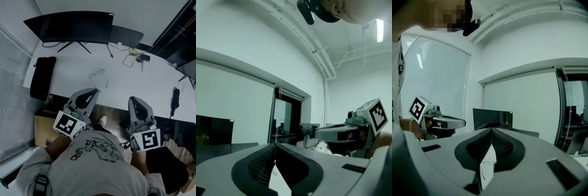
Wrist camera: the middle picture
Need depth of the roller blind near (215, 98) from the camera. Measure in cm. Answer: 48.5 centimeters
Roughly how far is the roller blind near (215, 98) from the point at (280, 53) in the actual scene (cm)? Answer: 114.4 centimeters
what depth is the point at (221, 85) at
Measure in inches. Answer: 21.6 inches
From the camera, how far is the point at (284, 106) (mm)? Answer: 1585 millimeters
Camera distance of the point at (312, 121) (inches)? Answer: 65.2 inches
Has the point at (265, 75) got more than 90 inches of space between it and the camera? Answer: nope
